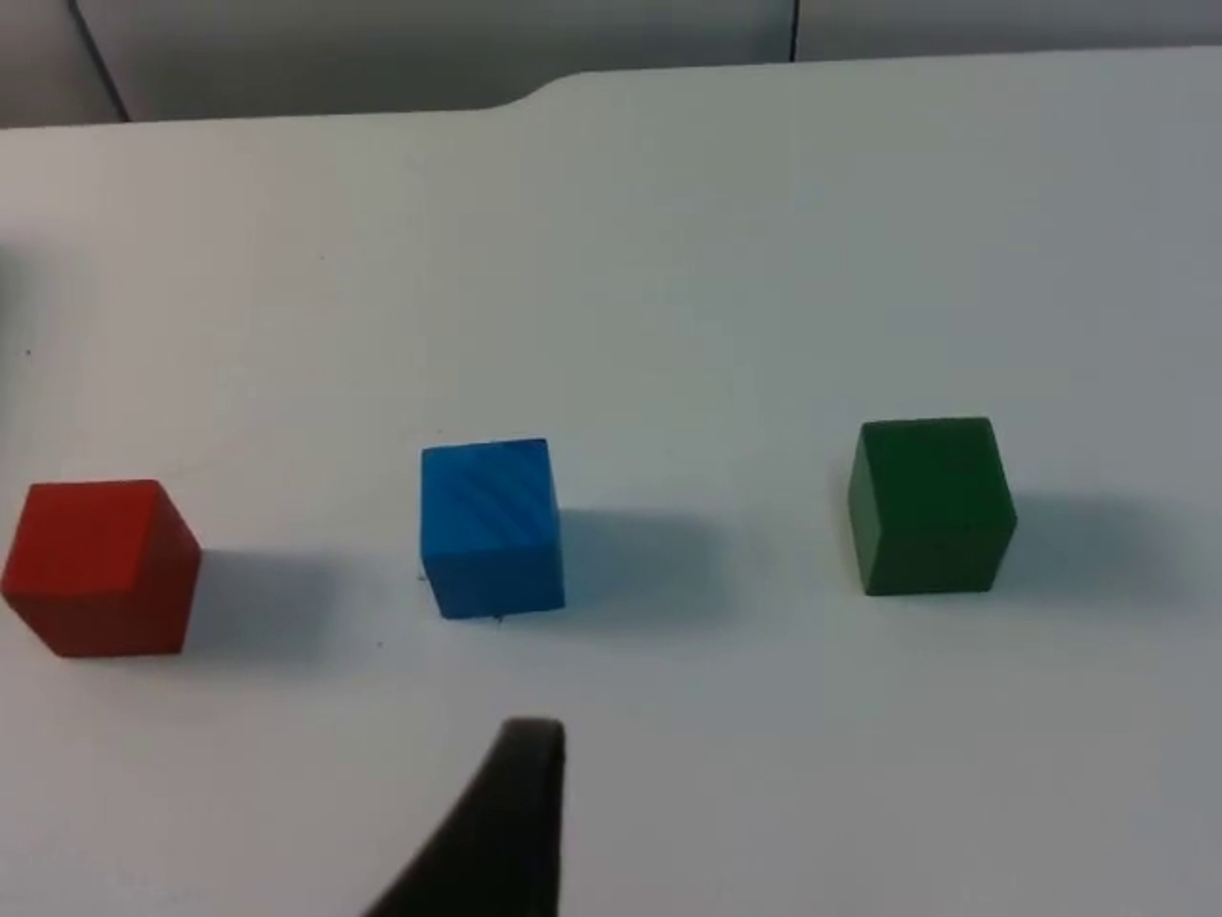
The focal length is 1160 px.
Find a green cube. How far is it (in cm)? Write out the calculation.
Position in the image: (928, 505)
Opposite edges: (928, 418), (936, 592)
Span in the image = sqrt((936 - 928)^2 + (592 - 418)^2) = 174 px
True span: about 6.7 cm
Distance = focal length * true span / span in the image = 1160 * 6.7 / 174 = 44.7 cm
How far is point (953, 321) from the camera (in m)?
0.540
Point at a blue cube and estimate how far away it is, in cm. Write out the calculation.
Position in the image: (491, 528)
Opposite edges: (482, 444), (497, 618)
Span in the image = sqrt((497 - 482)^2 + (618 - 444)^2) = 175 px
True span: about 6.9 cm
Distance = focal length * true span / span in the image = 1160 * 6.9 / 175 = 45.7 cm
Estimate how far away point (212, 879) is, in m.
0.406
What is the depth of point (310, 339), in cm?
55.5
